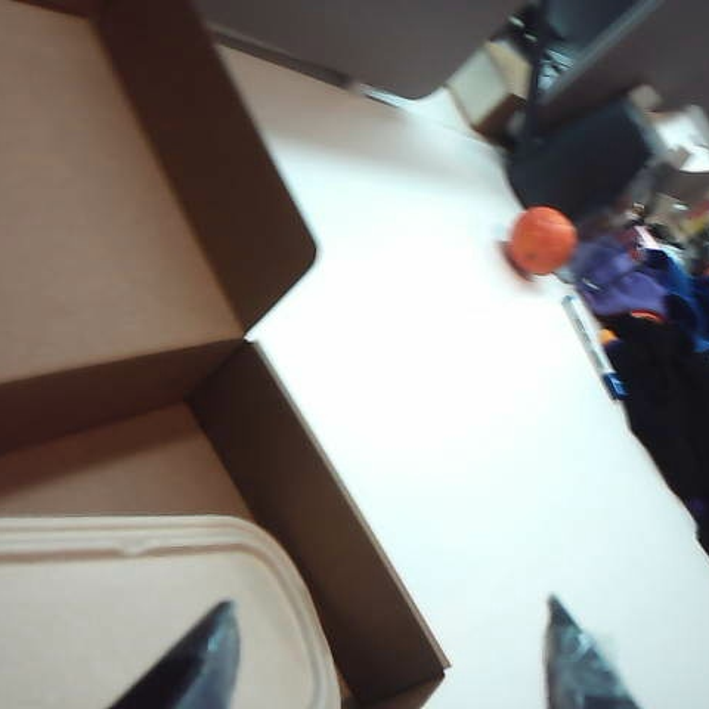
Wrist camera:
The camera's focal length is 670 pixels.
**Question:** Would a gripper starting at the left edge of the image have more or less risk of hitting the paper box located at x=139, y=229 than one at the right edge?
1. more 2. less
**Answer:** 1.

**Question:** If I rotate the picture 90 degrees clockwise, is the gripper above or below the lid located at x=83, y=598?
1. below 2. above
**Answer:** 1.

